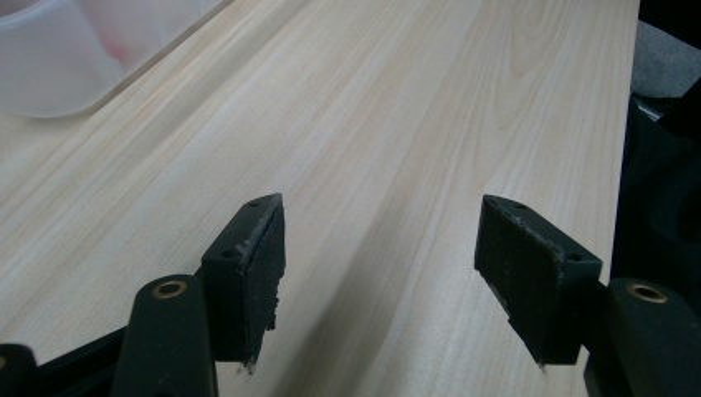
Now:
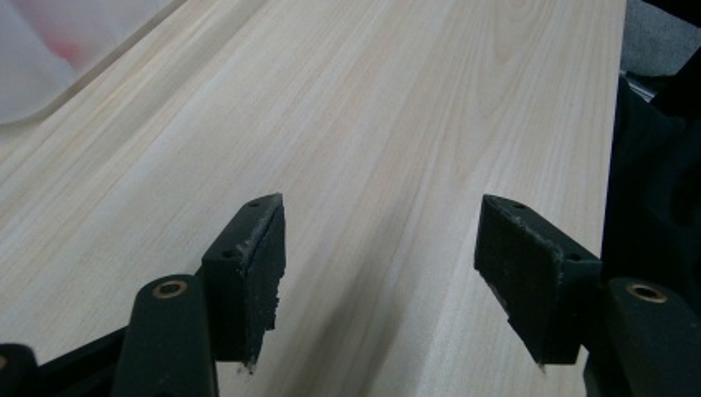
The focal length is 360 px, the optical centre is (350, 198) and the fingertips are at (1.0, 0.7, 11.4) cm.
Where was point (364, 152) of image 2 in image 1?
[388, 157]
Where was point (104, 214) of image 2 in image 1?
[146, 204]
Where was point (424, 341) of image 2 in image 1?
[444, 337]
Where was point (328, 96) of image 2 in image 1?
[354, 103]
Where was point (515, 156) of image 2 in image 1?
[530, 166]
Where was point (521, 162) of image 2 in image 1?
[536, 173]
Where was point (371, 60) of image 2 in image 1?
[395, 71]
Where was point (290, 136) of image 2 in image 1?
[318, 139]
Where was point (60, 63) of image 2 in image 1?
[112, 62]
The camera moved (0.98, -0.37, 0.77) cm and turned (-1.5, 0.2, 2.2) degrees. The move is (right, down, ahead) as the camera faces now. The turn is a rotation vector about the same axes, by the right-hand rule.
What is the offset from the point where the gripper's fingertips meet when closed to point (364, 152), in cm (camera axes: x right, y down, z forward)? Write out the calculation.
In image 1: (388, 157)
Lens distortion: small
With the camera's turn undone = (388, 157) rotated by (1.5, -0.2, -2.2) degrees = (385, 146)
Shift in x = 385 − 364 = 21 px
Pixels from centre = 385 − 350 = 35 px
Depth = (focal length × move right − pixels from centre × move ahead) / shift = (360 × 0.98 − 35 × 0.77) / 21 = (352.8 − 26.95) / 21 = 325.85 / 21 = 15.5 cm
Right of the camera = (x − centre x) × depth / focal length = (364 − 350) × 15.5 / 360 = 0.6 cm
Down from the camera = (y − centre y) × depth / focal length = (152 − 198) × 15.5 / 360 = -2.0 cm
From the fingertips = (right, down, depth) − fingertips = (0.6, -2.0, 15.5) − (1.0, 0.7, 11.4) = (-0.4, -2.7, 4.1) cm
Between the fingers? no
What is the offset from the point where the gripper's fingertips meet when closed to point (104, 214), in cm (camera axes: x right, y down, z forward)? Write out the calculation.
In image 1: (146, 204)
Lens distortion: small
With the camera's turn undone = (146, 204) rotated by (1.5, -0.2, -2.2) degrees = (145, 202)
Shift in x = 145 − 104 = 41 px
Pixels from centre = 145 − 350 = -205 px
Depth = (focal length × move right − pixels from centre × move ahead) / shift = (360 × 0.98 − (-205) × 0.77) / 41 = (352.8 − (-157.85)) / 41 = 510.65 / 41 = 12.5 cm
Right of the camera = (x − centre x) × depth / focal length = (104 − 350) × 12.5 / 360 = -8.5 cm
Down from the camera = (y − centre y) × depth / focal length = (214 − 198) × 12.5 / 360 = 0.6 cm
From the fingertips = (right, down, depth) − fingertips = (-8.5, 0.6, 12.5) − (1.0, 0.7, 11.4) = (-9.5, -0.1, 1.1) cm
Between the fingers? no
